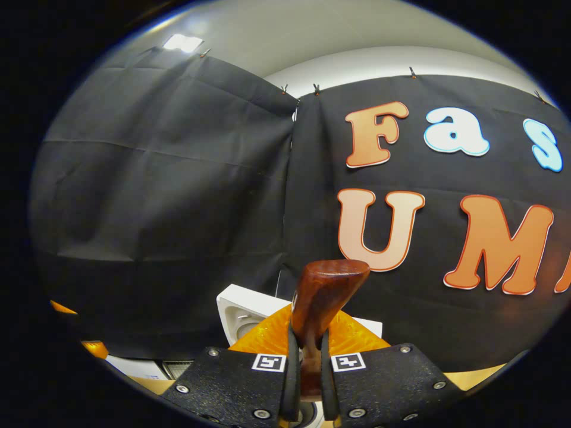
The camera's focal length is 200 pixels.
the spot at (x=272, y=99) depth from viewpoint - 94 centimeters
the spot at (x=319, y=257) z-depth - 82 centimeters
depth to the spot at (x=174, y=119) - 54 centimeters
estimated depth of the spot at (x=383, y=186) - 59 centimeters
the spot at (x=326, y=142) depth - 84 centimeters
